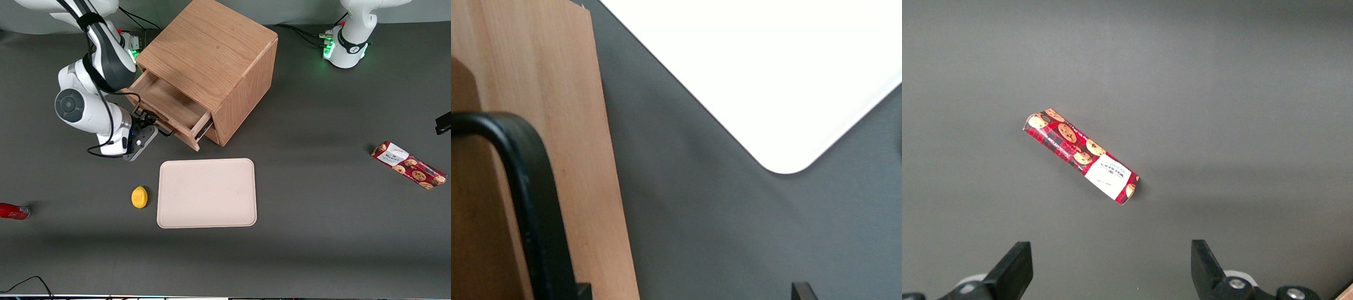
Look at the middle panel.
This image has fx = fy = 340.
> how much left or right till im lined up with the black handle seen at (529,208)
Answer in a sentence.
The horizontal offset in the image from the tool tip to the black handle seen at (529,208) is 4.5cm left.
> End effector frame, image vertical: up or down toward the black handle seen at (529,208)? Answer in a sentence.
Pointing the TCP at the black handle seen at (529,208) means moving it in the image up.
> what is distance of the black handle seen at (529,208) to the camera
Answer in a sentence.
The black handle seen at (529,208) is at a depth of 10.0cm.
